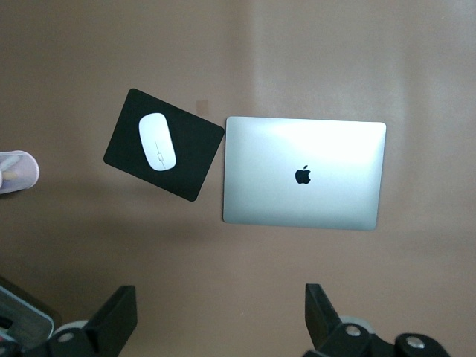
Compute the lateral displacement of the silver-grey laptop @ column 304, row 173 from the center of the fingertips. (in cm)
right: 13.4
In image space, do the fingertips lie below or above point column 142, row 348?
above
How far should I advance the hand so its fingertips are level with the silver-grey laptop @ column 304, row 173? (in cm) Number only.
40.0
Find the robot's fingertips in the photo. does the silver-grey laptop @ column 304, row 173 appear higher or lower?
higher
